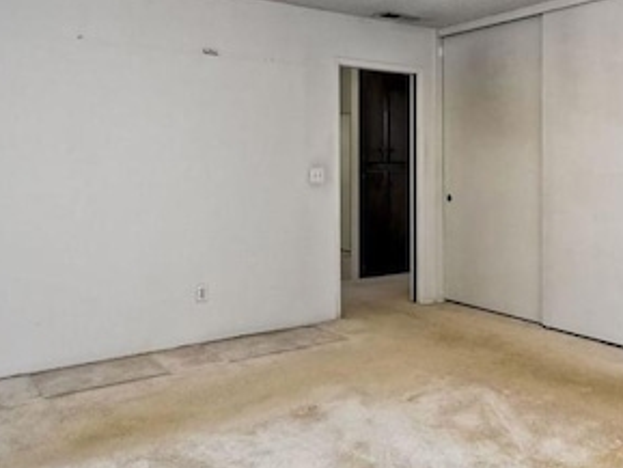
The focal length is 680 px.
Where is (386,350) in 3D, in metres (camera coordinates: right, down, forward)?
(0.53, 0.77, 4.62)

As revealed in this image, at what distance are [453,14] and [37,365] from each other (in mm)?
3769

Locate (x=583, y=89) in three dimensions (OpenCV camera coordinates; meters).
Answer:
(1.91, -1.02, 4.48)

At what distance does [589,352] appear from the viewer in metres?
4.30

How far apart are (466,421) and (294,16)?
3.30 m

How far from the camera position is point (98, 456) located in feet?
10.7

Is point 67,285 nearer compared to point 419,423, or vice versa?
point 419,423

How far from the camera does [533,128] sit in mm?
5081

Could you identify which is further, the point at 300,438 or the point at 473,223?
the point at 473,223

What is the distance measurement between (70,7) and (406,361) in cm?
303

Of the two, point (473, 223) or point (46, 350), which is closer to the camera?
point (46, 350)

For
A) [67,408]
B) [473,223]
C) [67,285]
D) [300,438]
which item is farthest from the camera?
[473,223]

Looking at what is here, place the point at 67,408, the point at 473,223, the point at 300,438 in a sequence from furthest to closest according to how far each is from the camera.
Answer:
1. the point at 473,223
2. the point at 67,408
3. the point at 300,438

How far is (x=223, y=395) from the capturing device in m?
3.94

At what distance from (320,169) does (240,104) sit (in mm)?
803

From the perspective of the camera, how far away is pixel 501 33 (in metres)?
5.27

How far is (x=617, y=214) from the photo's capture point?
4306 mm

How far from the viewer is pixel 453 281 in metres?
6.01

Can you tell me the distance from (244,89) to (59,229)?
1523 millimetres

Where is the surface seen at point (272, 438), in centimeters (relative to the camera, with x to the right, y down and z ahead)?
(-15, 92, 329)

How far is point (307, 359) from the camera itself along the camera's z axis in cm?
453

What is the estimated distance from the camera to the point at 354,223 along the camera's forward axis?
760 cm

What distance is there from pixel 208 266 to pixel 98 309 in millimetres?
737
